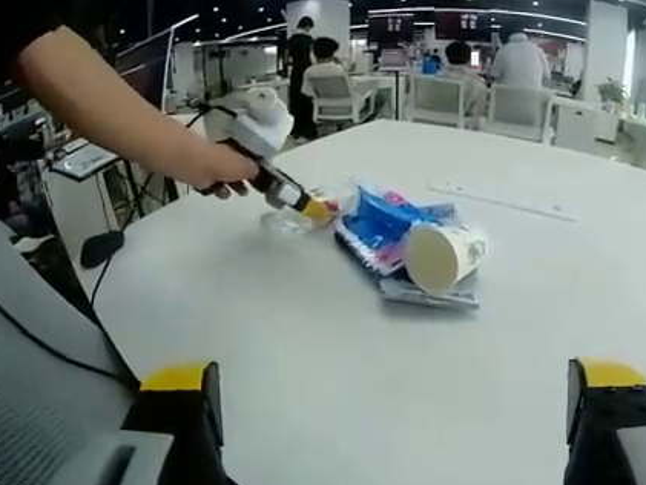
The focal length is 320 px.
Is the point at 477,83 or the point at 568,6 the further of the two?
the point at 568,6

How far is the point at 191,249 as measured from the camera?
0.488m

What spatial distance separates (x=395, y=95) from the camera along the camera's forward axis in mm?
3474

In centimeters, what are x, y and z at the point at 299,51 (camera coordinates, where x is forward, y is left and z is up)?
(323.9, 35.6, 214.5)

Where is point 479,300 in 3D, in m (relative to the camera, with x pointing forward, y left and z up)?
(0.331, -0.173, -0.067)

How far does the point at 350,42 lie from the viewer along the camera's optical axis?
510.7 cm

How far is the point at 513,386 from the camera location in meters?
0.228

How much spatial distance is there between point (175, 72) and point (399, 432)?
6.513 metres

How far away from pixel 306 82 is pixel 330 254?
2.824 m

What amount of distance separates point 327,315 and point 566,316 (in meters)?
0.269

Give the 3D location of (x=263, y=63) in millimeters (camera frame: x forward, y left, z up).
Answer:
(5200, 1226, 3177)

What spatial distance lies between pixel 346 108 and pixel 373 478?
300.1cm

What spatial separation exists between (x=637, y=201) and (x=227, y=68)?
242.90 inches

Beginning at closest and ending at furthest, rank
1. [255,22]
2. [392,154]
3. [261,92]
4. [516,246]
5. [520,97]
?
[261,92] → [516,246] → [392,154] → [520,97] → [255,22]

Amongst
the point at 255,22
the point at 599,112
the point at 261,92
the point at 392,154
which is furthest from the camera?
the point at 255,22

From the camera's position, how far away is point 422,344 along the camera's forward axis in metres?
0.292

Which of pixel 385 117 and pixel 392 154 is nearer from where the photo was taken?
pixel 392 154

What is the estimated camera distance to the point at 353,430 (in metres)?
0.225

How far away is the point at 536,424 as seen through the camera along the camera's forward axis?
0.621ft

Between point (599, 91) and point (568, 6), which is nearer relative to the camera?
point (599, 91)

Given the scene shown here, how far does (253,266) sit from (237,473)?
28.0 centimetres

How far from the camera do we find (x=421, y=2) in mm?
4516

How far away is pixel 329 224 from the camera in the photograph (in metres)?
0.515
